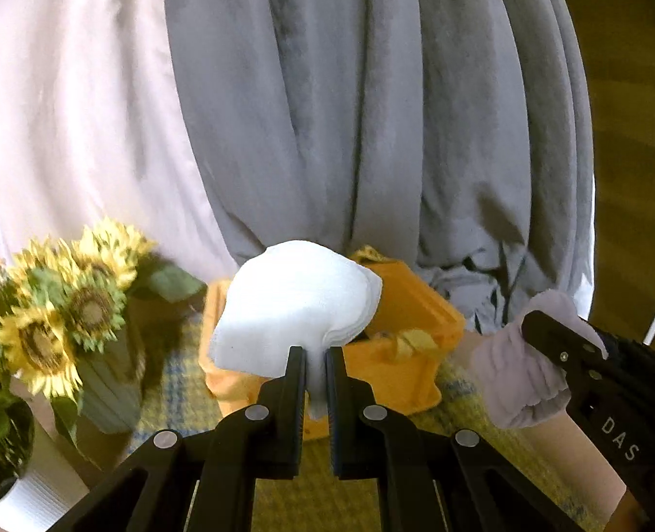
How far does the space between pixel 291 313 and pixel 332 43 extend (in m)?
0.368

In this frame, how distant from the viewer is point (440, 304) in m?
0.352

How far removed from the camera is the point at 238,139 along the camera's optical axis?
0.340 m

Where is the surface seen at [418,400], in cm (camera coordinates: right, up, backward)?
(12.2, -17.6, -35.5)

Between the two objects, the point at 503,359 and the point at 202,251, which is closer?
the point at 503,359

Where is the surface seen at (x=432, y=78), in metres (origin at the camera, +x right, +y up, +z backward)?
(0.173, 0.306, -0.398)

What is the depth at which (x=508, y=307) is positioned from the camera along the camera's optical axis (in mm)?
511

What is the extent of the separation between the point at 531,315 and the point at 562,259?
1.240ft

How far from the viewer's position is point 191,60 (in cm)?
30.1

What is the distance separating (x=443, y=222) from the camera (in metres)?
0.504

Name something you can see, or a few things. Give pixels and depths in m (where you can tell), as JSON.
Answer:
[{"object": "lilac towel", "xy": [513, 382], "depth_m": 0.148}, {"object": "orange basket", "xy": [416, 338], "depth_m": 0.277}, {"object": "yellow-blue checked mat", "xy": [319, 508], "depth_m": 0.234}, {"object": "ribbed vase", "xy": [110, 387], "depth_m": 0.259}, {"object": "white pot", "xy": [18, 498]}, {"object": "white folded cloth", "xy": [294, 309], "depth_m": 0.129}]

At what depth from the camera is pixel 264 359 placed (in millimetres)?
120

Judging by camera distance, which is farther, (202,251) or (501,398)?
(202,251)

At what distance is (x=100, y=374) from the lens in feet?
0.796

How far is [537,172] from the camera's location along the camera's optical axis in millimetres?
384

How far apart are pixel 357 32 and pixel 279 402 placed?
0.444 meters

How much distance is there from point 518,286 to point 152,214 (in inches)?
24.65

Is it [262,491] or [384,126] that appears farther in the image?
[384,126]
